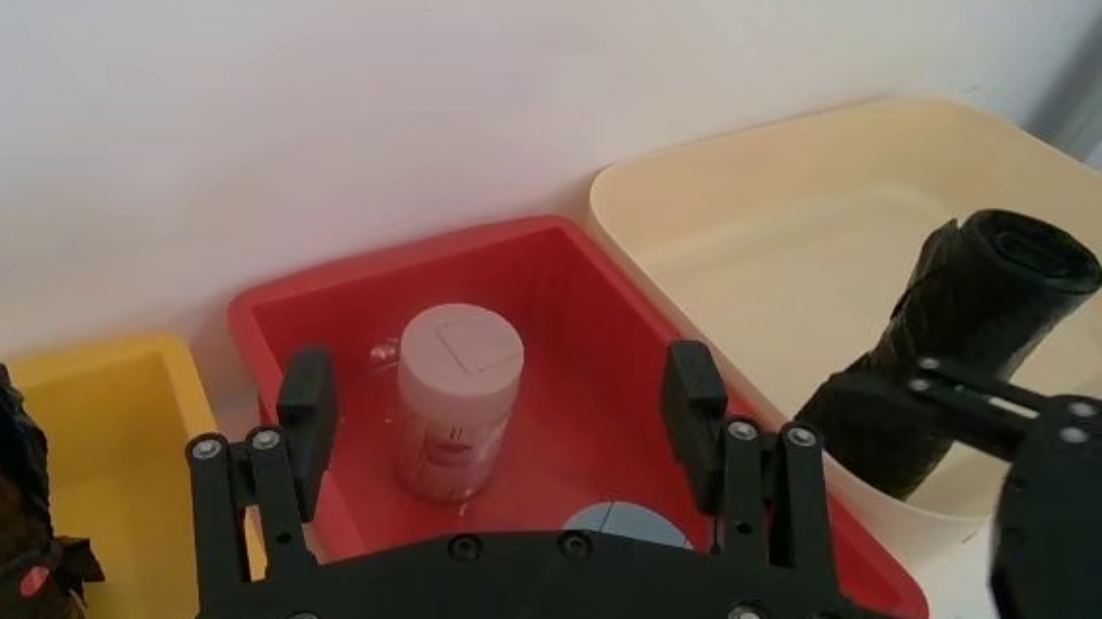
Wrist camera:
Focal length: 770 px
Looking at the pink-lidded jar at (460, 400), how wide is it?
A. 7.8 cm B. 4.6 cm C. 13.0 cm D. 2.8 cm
B
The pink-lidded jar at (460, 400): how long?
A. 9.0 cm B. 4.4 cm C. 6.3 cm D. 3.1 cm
A
